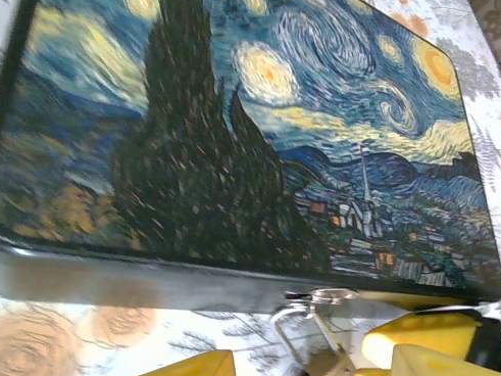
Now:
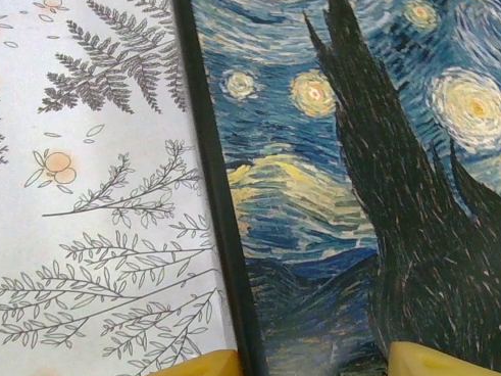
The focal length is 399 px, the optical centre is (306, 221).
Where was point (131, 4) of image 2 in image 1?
out of view
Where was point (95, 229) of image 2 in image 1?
out of view
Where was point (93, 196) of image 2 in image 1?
out of view
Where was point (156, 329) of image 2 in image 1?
out of view
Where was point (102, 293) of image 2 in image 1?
out of view
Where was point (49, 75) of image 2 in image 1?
out of view
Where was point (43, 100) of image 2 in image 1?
out of view
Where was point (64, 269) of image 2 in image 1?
out of view
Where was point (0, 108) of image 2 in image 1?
out of view
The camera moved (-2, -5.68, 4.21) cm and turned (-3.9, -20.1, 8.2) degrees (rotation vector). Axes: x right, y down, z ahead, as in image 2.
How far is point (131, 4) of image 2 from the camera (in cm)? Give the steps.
Match in image 1: out of view, so can't triangulate
Estimated depth ≈ 21.2 cm
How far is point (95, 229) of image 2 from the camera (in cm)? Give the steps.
Match in image 1: out of view, so can't triangulate
Estimated depth ≈ 17.2 cm
